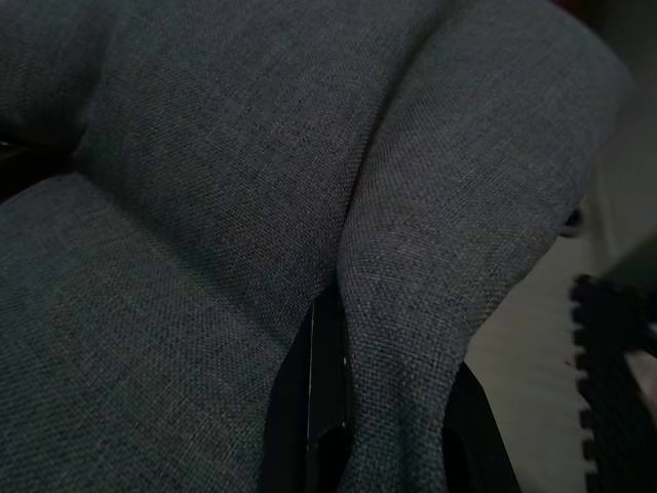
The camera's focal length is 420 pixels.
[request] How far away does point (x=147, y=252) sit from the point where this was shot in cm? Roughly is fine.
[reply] 11 centimeters
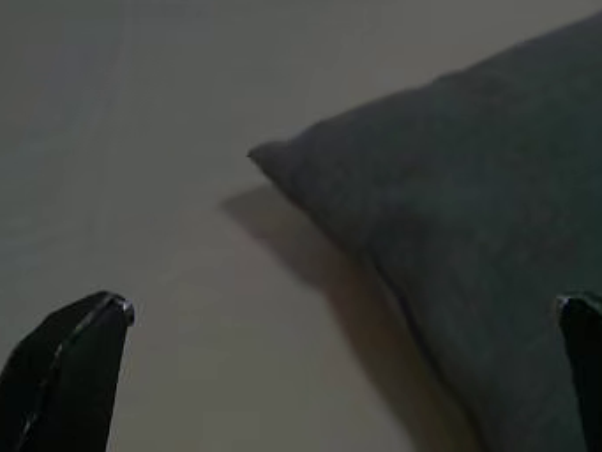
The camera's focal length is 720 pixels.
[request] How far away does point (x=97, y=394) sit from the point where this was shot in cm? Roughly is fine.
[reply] 10 centimeters
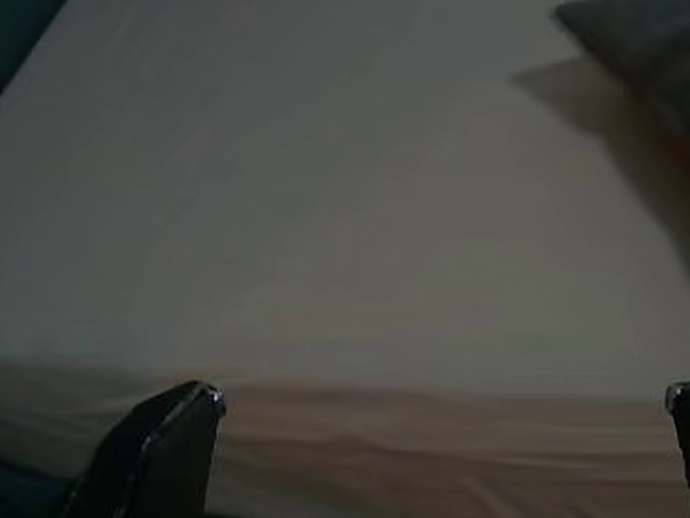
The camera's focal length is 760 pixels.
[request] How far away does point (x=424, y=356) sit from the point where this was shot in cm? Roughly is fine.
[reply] 42 centimeters
